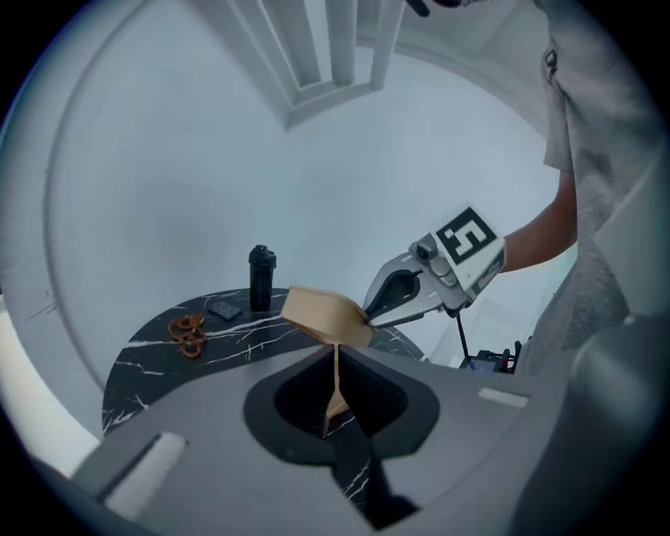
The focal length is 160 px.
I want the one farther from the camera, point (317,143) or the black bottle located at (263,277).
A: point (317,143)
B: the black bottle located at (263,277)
A: point (317,143)
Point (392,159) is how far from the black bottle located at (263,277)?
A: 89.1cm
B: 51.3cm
A: 89.1cm
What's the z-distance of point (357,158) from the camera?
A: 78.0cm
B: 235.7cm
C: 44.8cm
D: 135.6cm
A: 78.0cm
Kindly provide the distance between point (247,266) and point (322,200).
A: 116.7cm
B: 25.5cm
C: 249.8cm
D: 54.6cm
D: 54.6cm
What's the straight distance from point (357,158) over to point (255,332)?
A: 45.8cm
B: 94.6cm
B: 94.6cm
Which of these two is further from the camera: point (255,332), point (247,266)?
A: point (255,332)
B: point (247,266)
B: point (247,266)
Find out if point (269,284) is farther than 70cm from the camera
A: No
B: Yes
A: No
